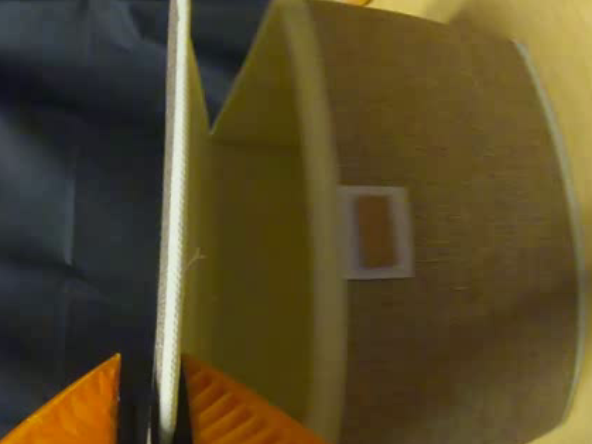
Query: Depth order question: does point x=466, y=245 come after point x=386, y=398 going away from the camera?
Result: Yes
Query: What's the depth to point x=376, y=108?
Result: 0.199 meters
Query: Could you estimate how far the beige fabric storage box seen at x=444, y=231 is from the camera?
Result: 0.195 meters
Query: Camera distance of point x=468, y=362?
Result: 0.186 meters
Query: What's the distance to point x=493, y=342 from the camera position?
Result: 0.193 meters
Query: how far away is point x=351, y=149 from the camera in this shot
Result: 0.188 meters
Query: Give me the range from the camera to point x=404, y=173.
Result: 0.195 meters
